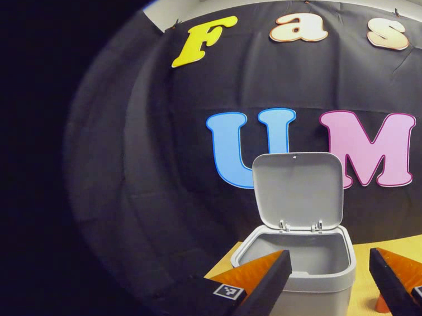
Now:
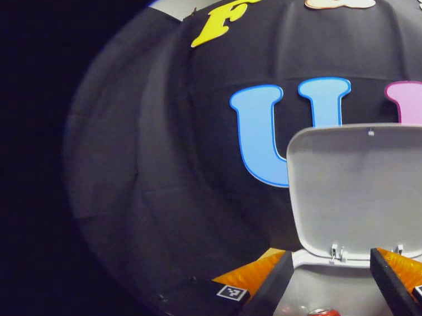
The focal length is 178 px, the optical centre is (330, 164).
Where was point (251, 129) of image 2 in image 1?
[222, 145]
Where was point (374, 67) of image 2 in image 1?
[314, 98]
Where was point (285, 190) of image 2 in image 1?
[250, 191]
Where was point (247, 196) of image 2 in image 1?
[219, 196]
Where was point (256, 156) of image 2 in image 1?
[228, 168]
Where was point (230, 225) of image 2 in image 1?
[205, 222]
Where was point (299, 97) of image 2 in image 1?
[259, 123]
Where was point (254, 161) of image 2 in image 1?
[226, 172]
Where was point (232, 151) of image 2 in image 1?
[207, 161]
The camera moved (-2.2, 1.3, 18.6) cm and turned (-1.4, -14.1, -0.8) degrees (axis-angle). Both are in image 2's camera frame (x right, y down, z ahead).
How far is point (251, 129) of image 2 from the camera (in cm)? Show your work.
Same point in image 1: (222, 145)
Lens distortion: too large to triangulate
Depth ≈ 44.7 cm
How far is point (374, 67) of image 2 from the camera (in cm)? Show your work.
Same point in image 1: (314, 98)
Lens distortion: too large to triangulate
Depth ≈ 36.3 cm
